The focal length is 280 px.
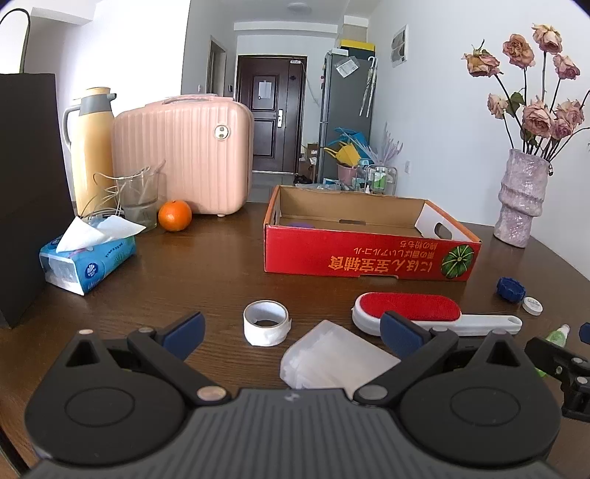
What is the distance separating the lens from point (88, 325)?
0.239m

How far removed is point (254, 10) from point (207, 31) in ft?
3.464

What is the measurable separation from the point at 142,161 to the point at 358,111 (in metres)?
2.802

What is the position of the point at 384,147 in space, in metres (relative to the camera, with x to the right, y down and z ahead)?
(0.836, -0.905, 2.329)

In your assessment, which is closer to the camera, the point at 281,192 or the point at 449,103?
the point at 281,192

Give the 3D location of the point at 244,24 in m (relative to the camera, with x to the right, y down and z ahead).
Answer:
(-0.791, -3.586, 3.366)

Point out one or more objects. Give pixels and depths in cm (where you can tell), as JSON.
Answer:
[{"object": "red-and-white lint brush", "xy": [409, 313]}, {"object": "red cardboard box", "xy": [369, 258], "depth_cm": 36.0}, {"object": "glass", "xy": [138, 199]}, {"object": "small white disc", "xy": [533, 305]}, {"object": "pink case", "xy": [184, 155], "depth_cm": 48.1}, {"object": "tissue pack", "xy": [87, 258], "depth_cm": 28.3}]

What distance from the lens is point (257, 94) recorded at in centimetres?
416.3

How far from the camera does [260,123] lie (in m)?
4.391

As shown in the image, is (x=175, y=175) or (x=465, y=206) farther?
(x=465, y=206)

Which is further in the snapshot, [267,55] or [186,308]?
[267,55]

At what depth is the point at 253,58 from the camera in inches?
152.08

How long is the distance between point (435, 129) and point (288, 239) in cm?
149.6

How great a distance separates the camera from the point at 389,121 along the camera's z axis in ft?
7.161

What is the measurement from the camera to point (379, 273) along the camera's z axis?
1.219 feet

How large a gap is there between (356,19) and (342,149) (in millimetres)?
2058

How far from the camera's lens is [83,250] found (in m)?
0.284

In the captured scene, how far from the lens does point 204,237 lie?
0.466 metres
